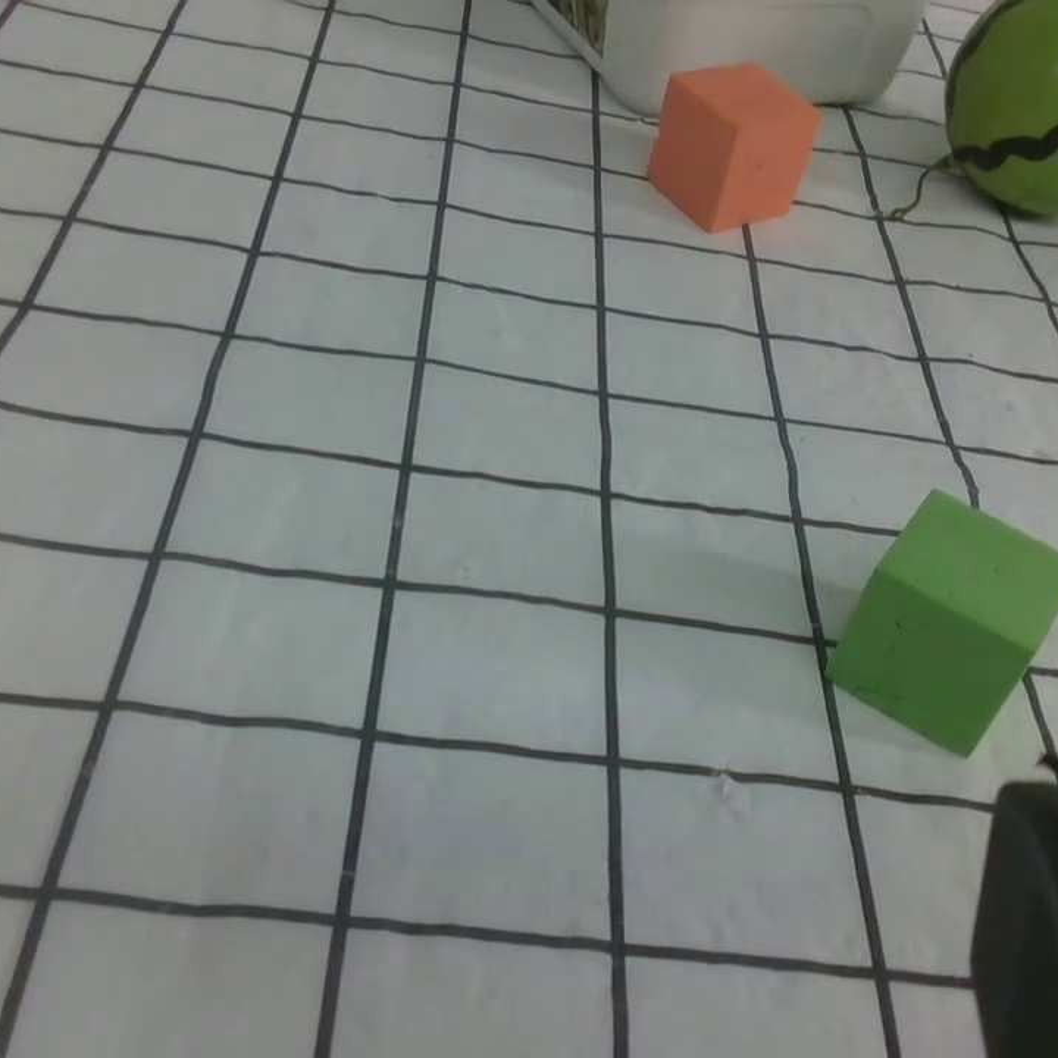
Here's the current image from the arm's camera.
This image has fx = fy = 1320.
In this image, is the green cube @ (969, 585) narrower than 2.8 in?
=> yep
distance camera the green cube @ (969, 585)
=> 0.263 m
